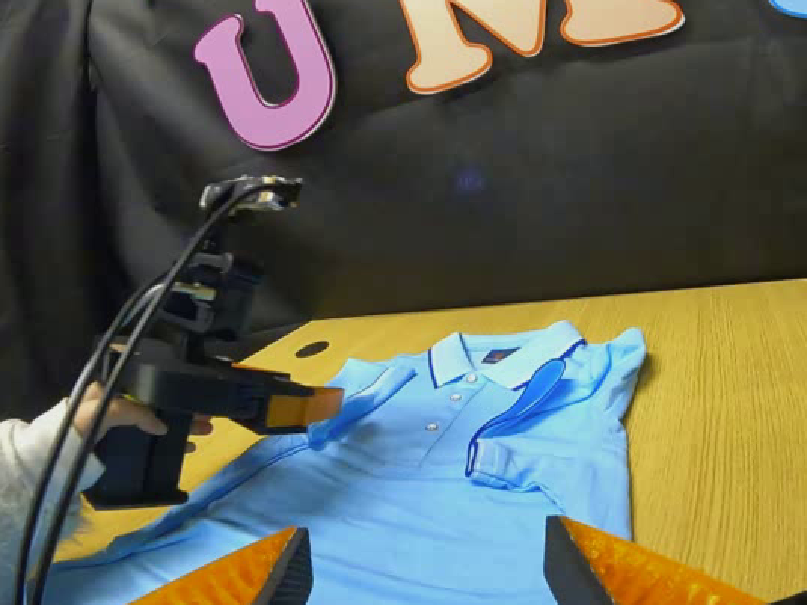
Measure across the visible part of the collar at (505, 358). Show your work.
Physical size ≈ 14.9 cm
Edge pixels: (431, 368), (570, 350)
Size in pixels = √((570 − 431)² + (368 − 350)²) = 140 px
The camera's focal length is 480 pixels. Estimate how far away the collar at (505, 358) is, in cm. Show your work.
Depth = focal length × physical size ÷ size in pixels = 480 × 14.9 ÷ 140 = 51.1 cm
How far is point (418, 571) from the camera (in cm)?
25.0
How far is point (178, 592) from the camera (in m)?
0.093
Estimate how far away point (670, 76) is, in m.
0.433
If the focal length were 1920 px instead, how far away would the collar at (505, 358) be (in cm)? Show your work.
Depth = focal length × physical size ÷ size in pixels = 1920 × 14.9 ÷ 140 = 204.3 cm
